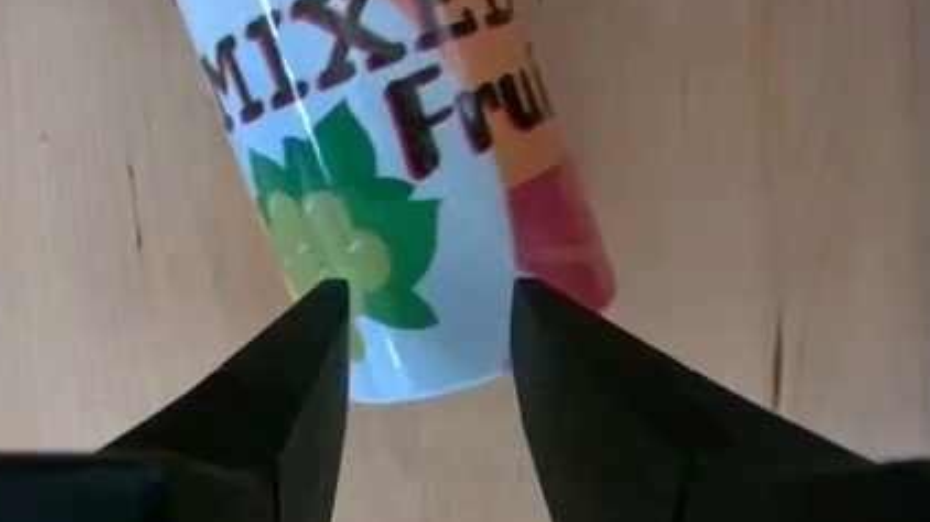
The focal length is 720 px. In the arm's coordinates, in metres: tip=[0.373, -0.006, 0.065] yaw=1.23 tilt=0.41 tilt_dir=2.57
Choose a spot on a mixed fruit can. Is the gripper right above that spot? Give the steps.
Mixed fruit can: at (388, 150)
Where the gripper would land: (374, 272)
Gap right in the image ≈ -0.006 m
Gap up in the image ≈ 0.025 m
Image right, in the arm's axes = (cos(yaw), sin(yaw)) = (cos(1.23), sin(1.23)) = (0.334, 0.942)
Image up, in the arm's axes = (-sin(yaw), cos(yaw)) = (-0.942, 0.334)
Move = gap right × image right + gap up × image up = -0.006 × (0.334, 0.942) + 0.025 × (-0.942, 0.334) = (-0.026, 0.003) m
New position = tip + move = (0.373, -0.006) + (-0.026, 0.003) = (0.347, -0.003) m
Length of the move = √((-0.026)² + 0.003²) = 0.026 m
Lined up (within 0.02 m)? 0.026 ≥ 0.02, so no
